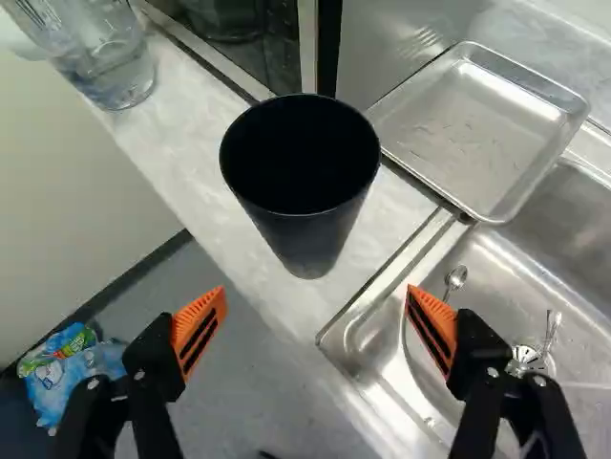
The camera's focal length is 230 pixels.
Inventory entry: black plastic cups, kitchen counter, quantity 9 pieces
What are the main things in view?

Black cup, metal tray, sink, spoons, clear pitcher, gripper fingers

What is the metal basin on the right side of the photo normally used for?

Washing dishes and hands

How far is the shallow metal tray seen at (468, 129) from me, looking through this camera? Give it in m. Number only.

0.347

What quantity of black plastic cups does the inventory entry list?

9 pieces

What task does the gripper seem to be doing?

It seems to be reaching to pick up the black cup on the counter.

